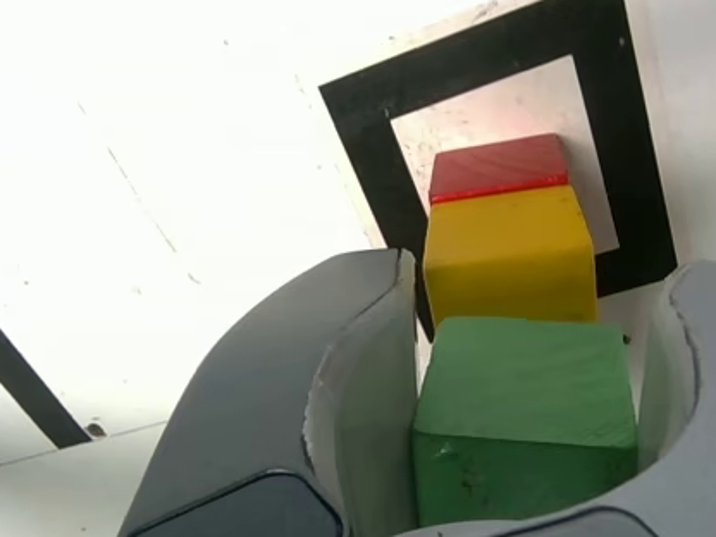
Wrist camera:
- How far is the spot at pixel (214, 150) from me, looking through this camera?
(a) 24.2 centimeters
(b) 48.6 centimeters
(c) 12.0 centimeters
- a
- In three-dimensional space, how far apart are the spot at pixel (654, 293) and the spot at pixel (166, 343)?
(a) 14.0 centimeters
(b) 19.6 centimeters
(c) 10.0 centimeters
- b
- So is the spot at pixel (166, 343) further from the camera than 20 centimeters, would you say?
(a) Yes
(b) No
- a
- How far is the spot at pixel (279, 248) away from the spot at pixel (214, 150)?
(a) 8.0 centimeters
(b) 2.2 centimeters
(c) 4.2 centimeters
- c
